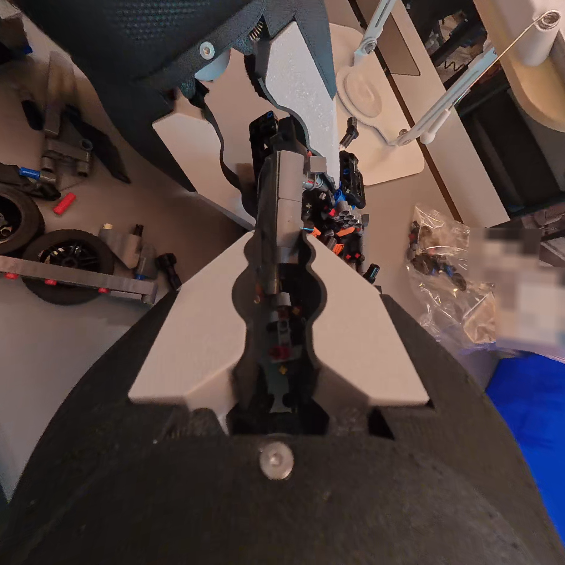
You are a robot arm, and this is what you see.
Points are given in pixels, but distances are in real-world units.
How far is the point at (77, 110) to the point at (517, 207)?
136.5 cm

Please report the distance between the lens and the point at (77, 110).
18.2 cm

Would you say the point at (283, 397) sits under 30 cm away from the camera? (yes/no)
Yes

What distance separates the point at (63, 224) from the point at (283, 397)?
16.7 cm

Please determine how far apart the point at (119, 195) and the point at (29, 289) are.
8.0 cm

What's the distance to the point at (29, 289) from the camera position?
15.0 cm

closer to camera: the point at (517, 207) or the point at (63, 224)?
The point at (63, 224)

